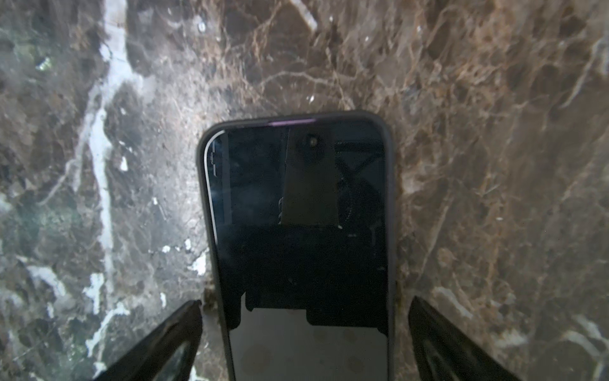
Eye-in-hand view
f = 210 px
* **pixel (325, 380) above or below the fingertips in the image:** Below
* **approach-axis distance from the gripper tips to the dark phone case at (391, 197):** 13 mm
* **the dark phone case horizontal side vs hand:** Right
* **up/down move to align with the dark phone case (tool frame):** 46 mm up
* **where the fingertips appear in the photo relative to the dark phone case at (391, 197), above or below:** Below
